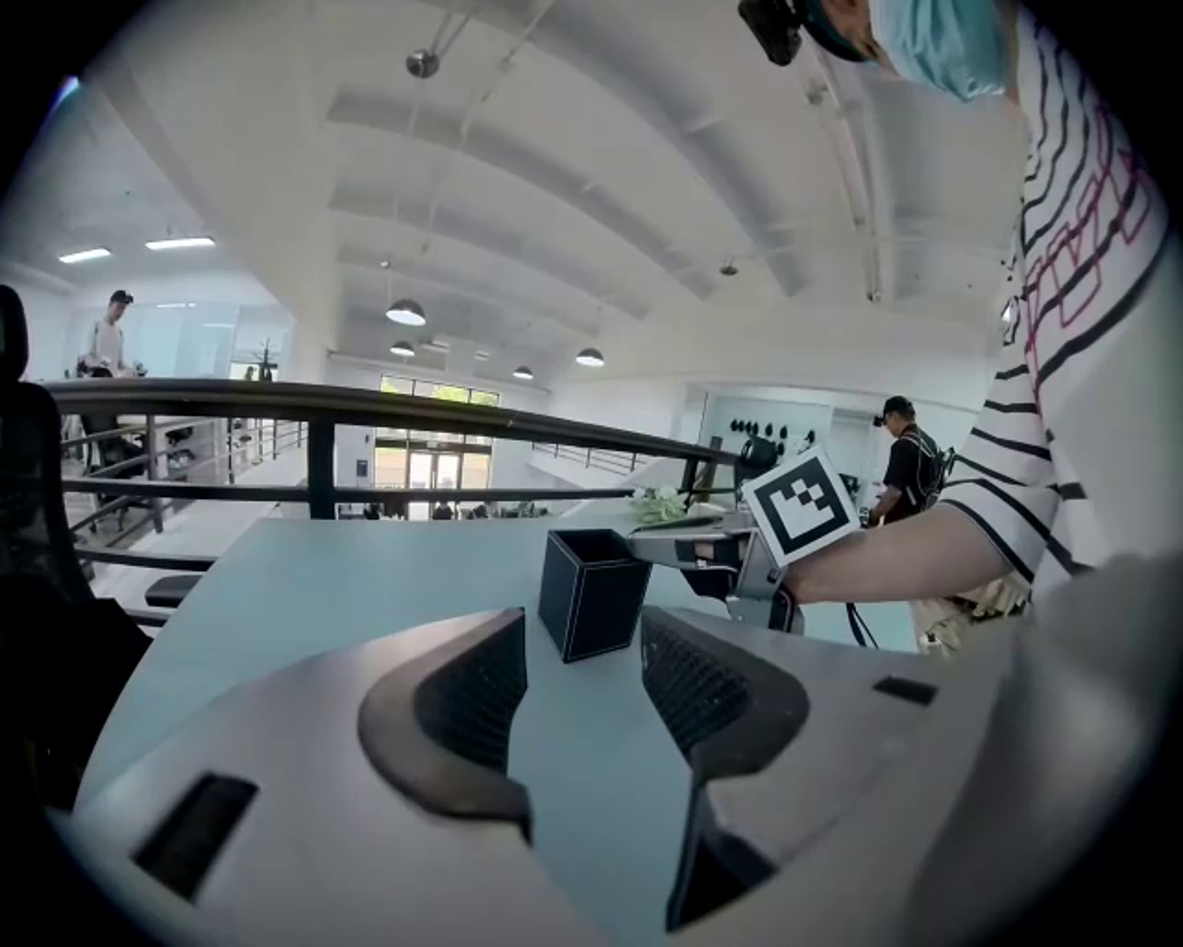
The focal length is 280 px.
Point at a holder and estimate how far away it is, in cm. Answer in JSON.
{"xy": [594, 594], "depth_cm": 26.1}
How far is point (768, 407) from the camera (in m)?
5.539
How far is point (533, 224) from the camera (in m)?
3.213
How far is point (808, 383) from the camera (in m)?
3.883
